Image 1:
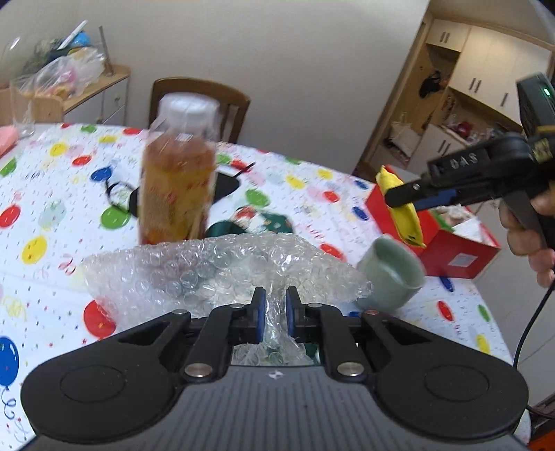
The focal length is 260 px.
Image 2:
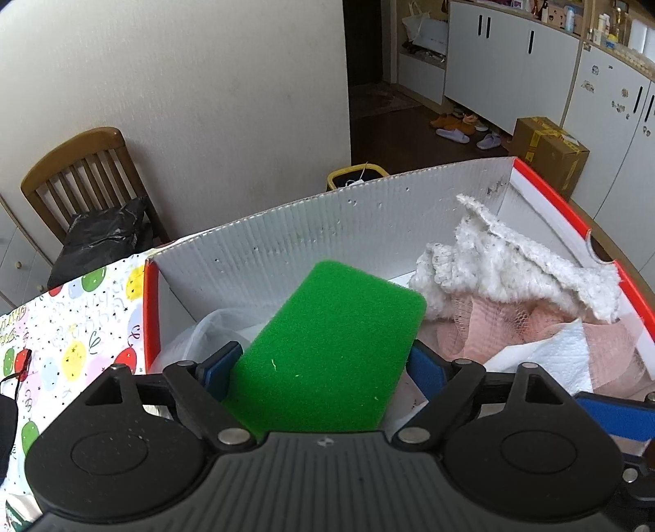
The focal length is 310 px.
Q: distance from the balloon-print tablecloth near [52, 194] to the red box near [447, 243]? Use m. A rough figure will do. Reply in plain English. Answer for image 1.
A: 0.65 m or so.
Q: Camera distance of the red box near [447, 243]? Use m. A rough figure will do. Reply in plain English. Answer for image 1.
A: The red box near [447, 243] sits about 0.37 m away.
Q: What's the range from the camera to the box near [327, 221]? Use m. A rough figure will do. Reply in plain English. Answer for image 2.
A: The depth is 0.19 m.
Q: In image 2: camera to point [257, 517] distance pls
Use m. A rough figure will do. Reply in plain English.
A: 0.04 m or so.
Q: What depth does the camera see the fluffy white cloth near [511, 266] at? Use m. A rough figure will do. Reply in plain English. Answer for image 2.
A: About 0.15 m from the camera.
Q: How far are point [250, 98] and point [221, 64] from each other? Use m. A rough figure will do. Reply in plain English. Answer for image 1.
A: Roughly 0.22 m.
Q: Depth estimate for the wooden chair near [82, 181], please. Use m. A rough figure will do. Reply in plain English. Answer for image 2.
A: Estimated at 0.74 m.
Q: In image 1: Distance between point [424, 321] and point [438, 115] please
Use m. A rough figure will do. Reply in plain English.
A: Around 2.68 m.
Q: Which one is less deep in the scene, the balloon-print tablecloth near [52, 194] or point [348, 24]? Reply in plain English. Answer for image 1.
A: Going with the balloon-print tablecloth near [52, 194].
